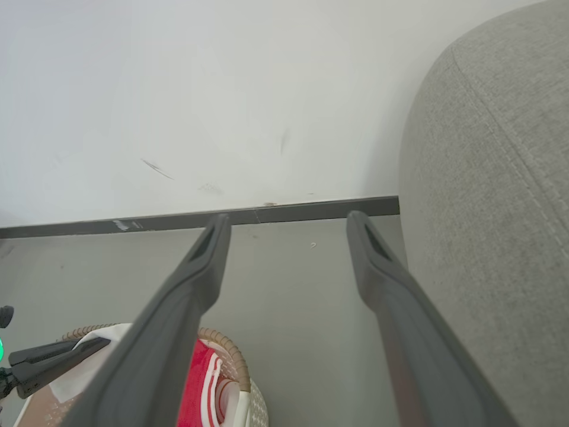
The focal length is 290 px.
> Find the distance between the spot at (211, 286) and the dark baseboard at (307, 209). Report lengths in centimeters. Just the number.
46.4
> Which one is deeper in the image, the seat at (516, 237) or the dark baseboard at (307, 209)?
dark baseboard
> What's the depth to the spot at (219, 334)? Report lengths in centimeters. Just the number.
29.9
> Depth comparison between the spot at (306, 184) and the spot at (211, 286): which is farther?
spot at (306, 184)
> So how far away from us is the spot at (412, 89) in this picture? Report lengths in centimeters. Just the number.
34.8
